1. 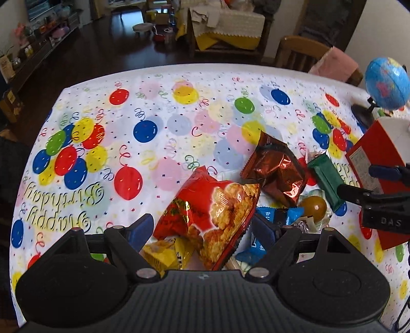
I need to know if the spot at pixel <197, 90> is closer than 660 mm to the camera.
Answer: Yes
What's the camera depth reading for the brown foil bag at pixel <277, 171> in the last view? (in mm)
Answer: 217
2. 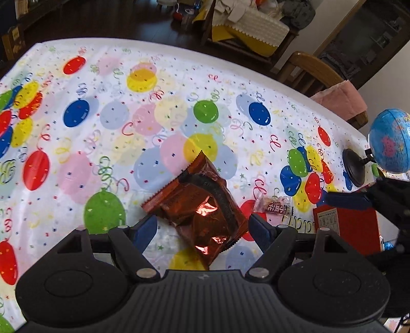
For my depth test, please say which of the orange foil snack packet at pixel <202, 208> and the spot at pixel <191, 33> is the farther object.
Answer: spot at pixel <191, 33>
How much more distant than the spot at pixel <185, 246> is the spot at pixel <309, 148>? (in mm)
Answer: 131
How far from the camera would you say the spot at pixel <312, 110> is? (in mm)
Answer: 386
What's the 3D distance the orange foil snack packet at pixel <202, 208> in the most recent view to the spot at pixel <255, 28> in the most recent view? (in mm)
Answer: 1792
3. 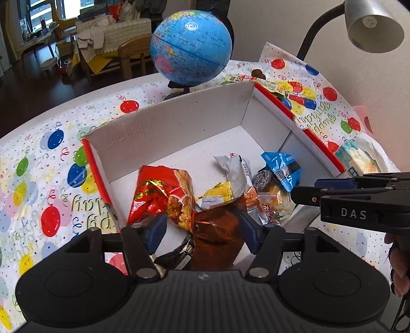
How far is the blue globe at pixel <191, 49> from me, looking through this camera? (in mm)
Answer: 233
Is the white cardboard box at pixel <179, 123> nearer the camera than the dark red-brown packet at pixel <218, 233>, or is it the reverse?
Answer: dark red-brown packet
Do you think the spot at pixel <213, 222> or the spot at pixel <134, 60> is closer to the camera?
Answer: spot at pixel <213, 222>
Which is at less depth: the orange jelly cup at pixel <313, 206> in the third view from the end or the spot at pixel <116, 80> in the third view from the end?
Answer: orange jelly cup at pixel <313, 206> in the third view from the end
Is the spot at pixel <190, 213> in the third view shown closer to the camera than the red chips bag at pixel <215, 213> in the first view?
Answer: No
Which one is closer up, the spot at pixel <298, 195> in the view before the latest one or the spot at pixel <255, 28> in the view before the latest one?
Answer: spot at pixel <298, 195> in the view before the latest one
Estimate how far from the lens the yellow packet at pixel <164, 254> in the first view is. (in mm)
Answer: 167
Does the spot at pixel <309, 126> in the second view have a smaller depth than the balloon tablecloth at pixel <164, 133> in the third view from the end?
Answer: No
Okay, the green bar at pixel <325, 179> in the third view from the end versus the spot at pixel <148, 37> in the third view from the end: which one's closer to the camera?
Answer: green bar at pixel <325, 179> in the third view from the end
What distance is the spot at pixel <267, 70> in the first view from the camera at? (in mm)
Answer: 418
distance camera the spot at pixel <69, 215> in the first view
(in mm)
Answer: 206
